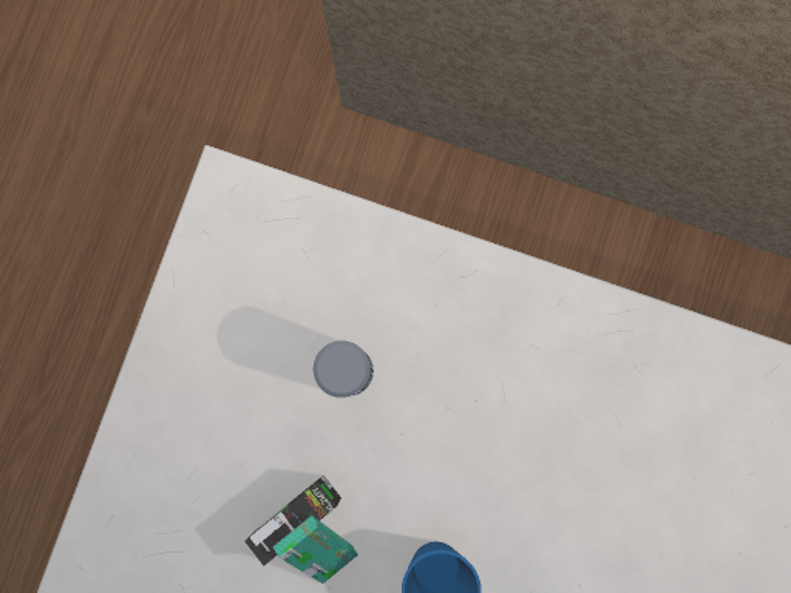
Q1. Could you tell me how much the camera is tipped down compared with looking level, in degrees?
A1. 84

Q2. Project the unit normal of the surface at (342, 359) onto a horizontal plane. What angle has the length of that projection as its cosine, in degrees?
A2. 90

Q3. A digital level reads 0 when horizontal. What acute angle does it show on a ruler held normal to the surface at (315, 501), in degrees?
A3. 90

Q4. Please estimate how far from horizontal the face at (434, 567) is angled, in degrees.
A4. 0

